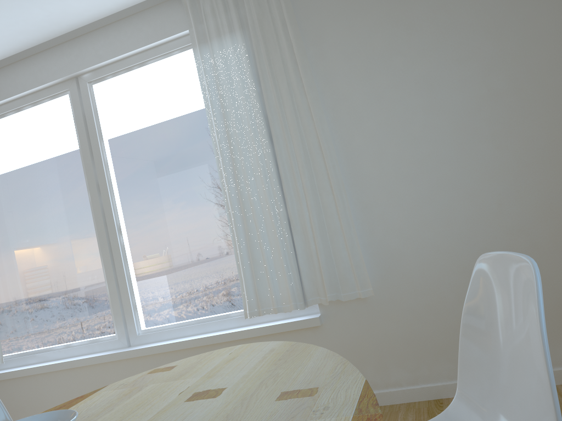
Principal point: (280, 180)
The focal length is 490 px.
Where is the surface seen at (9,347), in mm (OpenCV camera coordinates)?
(-2012, 1246, 3601)

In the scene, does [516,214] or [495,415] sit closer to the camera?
[495,415]

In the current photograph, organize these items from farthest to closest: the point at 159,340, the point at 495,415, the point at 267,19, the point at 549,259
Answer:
the point at 159,340 → the point at 267,19 → the point at 549,259 → the point at 495,415

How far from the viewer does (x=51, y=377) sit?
11.1 ft

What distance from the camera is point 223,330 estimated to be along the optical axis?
305 centimetres

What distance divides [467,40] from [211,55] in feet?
4.88

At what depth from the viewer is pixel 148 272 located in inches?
129

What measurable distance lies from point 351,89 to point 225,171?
2.92ft

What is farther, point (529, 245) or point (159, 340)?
point (159, 340)

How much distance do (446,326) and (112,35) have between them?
2.79m

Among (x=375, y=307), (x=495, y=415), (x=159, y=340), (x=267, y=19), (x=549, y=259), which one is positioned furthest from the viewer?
(x=159, y=340)

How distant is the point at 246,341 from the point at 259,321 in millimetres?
138

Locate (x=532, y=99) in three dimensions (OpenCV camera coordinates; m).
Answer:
(1.31, -0.42, 2.53)

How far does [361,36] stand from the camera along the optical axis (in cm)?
280

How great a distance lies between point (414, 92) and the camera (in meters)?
2.71

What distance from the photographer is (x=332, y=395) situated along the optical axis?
100 cm

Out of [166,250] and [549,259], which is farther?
[166,250]

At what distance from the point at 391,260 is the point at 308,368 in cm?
159

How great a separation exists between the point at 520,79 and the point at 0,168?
3.59 m

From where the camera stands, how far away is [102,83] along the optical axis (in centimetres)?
342

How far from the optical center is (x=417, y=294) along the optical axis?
2.67 m

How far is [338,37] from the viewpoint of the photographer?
9.32 feet

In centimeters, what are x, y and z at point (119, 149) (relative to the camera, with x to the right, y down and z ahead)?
(-112, -21, 337)
